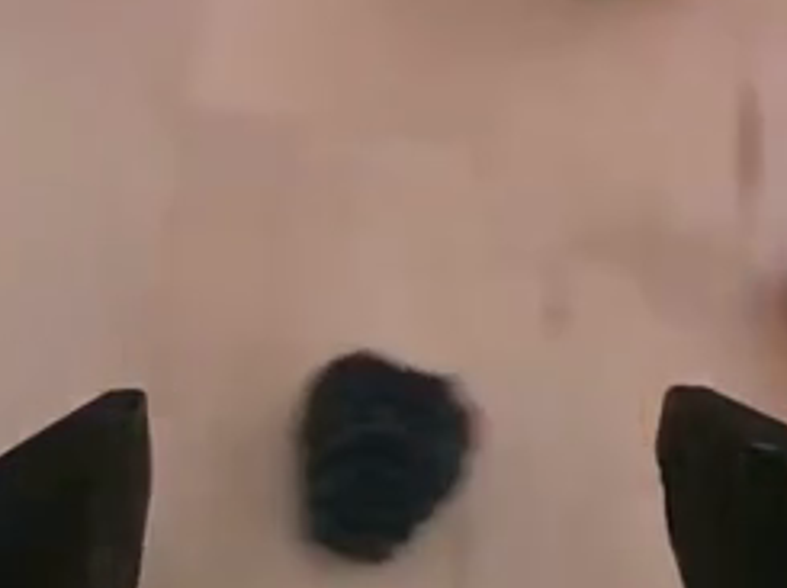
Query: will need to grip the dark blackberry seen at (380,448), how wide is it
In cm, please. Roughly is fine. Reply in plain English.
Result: The dark blackberry seen at (380,448) has a width of 2 centimetres.
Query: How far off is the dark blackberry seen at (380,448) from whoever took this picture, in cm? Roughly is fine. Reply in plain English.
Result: The z-distance from the camera to the dark blackberry seen at (380,448) is 13 centimetres.
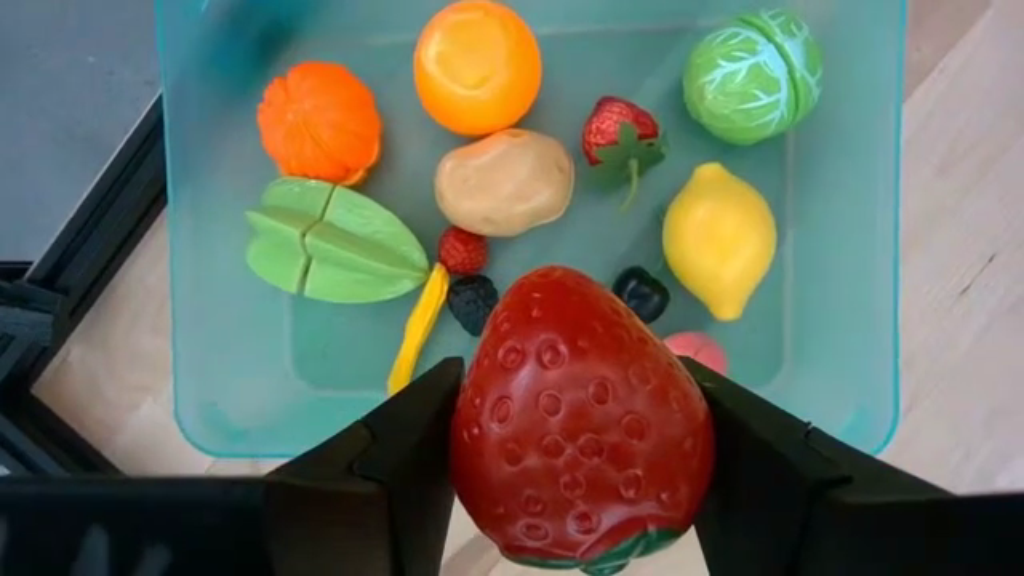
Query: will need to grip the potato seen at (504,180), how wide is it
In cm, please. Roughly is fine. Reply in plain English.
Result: The potato seen at (504,180) has a width of 4 centimetres.
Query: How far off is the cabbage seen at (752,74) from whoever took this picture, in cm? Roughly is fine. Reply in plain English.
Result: The z-distance from the camera to the cabbage seen at (752,74) is 19 centimetres.
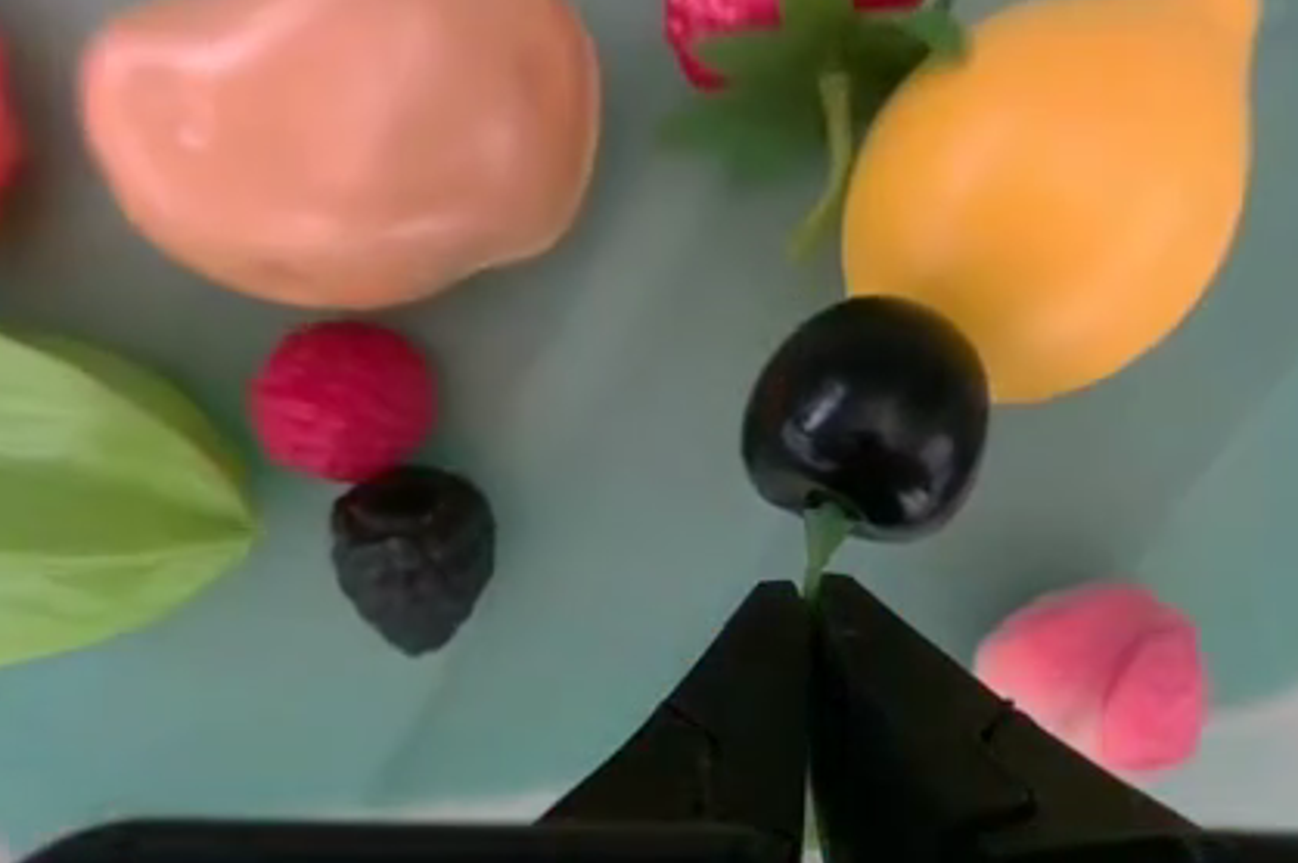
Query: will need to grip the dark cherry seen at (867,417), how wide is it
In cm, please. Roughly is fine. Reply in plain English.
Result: The dark cherry seen at (867,417) has a width of 2 centimetres.
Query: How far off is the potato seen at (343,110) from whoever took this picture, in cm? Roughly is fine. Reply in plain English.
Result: The z-distance from the camera to the potato seen at (343,110) is 11 centimetres.
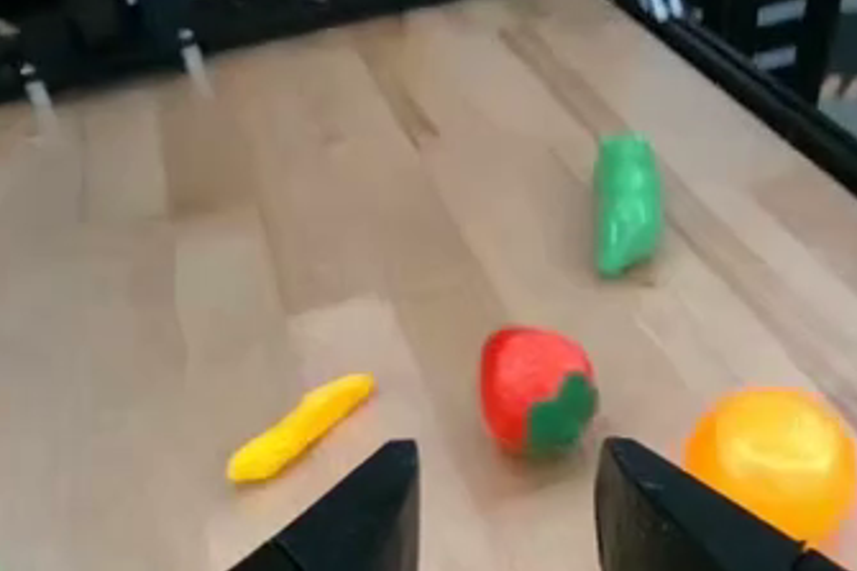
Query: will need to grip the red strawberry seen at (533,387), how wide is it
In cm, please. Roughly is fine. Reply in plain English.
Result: The red strawberry seen at (533,387) has a width of 4 centimetres.
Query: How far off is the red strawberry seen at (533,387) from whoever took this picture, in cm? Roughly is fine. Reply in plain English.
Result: The z-distance from the camera to the red strawberry seen at (533,387) is 28 centimetres.
